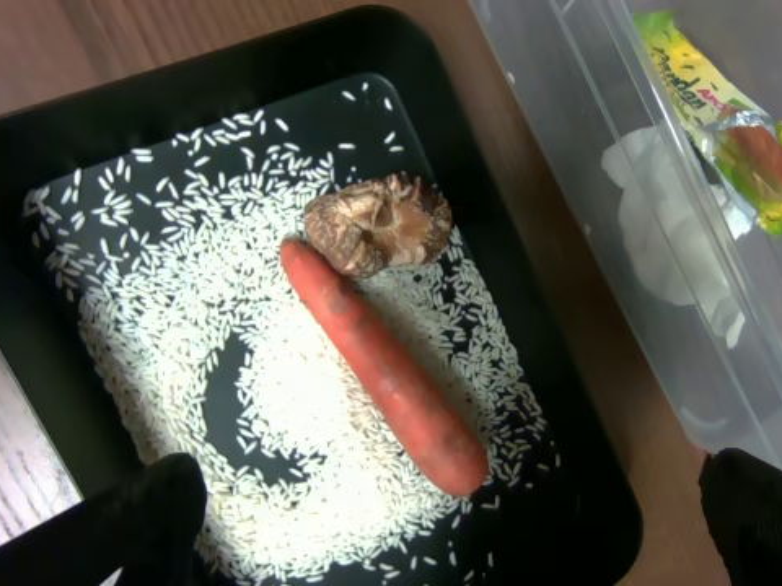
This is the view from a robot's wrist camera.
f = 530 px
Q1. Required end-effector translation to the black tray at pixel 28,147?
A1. left: 15.4 centimeters, up: 3.7 centimeters and forward: 12.3 centimeters

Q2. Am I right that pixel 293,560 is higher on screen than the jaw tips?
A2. no

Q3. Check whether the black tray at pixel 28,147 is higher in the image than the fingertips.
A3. yes

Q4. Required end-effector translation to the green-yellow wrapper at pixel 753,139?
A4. right: 13.5 centimeters, up: 3.1 centimeters and forward: 17.4 centimeters

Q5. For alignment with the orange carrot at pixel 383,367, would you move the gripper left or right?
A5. left

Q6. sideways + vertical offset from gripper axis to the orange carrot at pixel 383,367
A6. left: 2.9 centimeters and down: 5.3 centimeters

